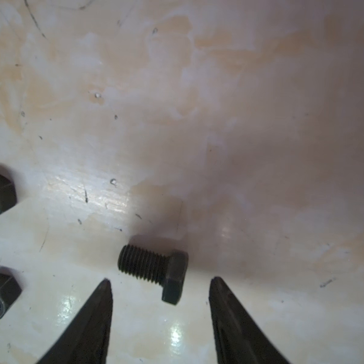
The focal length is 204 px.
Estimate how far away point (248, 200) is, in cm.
10.3
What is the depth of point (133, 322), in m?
0.127
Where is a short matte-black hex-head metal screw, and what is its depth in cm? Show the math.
Position in the image: (149, 266)
Edge pixels: (118, 265), (184, 279)
Size in the image = √((184 - 118)² + (279 - 265)²) = 67 px
Actual size ≈ 3.3 cm
Depth = focal length × actual size / size in the image = 204 × 3.3 / 67 = 10.0 cm
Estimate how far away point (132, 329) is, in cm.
12.8
